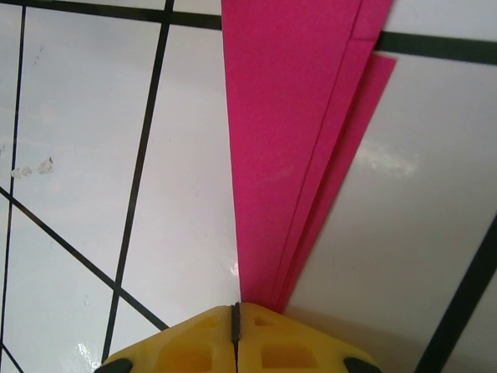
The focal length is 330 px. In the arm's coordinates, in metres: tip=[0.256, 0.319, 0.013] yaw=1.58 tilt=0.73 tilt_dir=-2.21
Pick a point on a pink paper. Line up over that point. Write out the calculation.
Pink paper: at (378, 69)
Where the gripper would land: (245, 319)
Gap right in the image: about 0.038 m
Gap up in the image: about 0.063 m
Image right, in the arm's axes = (cos(yaw), sin(yaw)) = (cos(1.58), sin(1.58)) = (-0.009, 1.000)
Image up, in the arm's axes = (-sin(yaw), cos(yaw)) = (-1.000, -0.009)
Move = gap right * image right + gap up * image up = 0.038 * (-0.009, 1.000) + 0.063 * (-1.000, -0.009) = (-0.063, 0.037) m
Goal = tip + move = (0.256, 0.319) + (-0.063, 0.037) = (0.193, 0.356) m
Length of the move = sqrt((-0.063)^2 + 0.037^2) = 0.073 m
Lined up before moving (within 0.02 m)? 0.073 >= 0.02, so no
